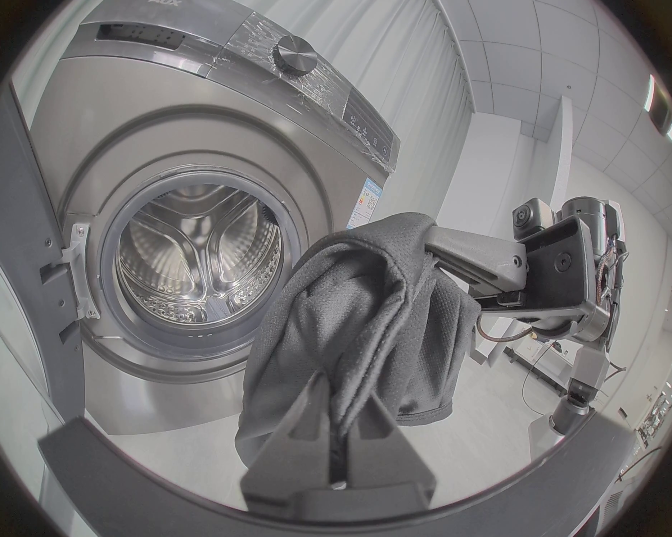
Q1. Where along the depth axis is the black garment located at (362, 310), counting from the camera?
A1. 8.3 centimeters

Q2. The spot at pixel (451, 314) is it farther from camera than the spot at pixel (412, 197)?
A2. no

Q3. What's the length of the vector from the black garment located at (362, 310) to the spot at pixel (197, 142)?
A3. 25.1 centimeters

